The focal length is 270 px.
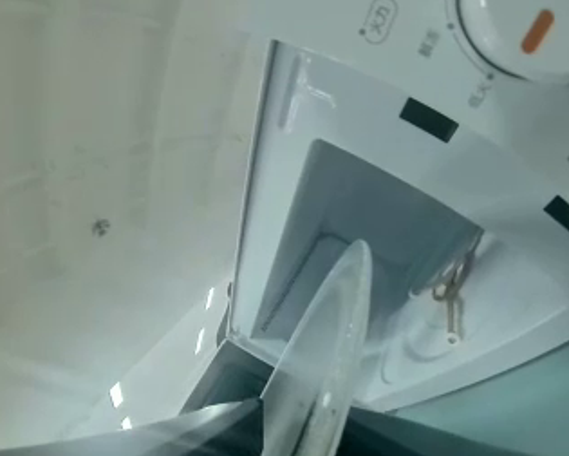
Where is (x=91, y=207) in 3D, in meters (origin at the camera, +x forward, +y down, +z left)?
(2.317, -0.244, 1.825)

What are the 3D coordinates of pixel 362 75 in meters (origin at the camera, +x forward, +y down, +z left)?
(0.107, -0.064, -0.032)

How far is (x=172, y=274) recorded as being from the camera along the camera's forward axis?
3023 mm

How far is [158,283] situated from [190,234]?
70.3cm

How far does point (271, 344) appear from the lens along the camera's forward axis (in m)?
0.326

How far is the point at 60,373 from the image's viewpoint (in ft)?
6.068

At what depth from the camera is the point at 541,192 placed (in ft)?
0.308

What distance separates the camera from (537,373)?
141 millimetres

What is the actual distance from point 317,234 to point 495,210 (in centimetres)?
36.6

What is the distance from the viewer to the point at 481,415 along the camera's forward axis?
0.167 meters

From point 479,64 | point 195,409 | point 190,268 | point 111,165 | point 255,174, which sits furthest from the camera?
point 190,268

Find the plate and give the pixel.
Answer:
(304, 420)

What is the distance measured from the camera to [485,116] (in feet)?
0.228

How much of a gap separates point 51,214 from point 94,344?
127.8cm

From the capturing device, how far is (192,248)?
324.1cm

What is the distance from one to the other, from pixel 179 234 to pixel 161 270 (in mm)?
478

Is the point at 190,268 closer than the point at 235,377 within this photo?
No

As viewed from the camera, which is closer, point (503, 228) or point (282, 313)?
point (503, 228)
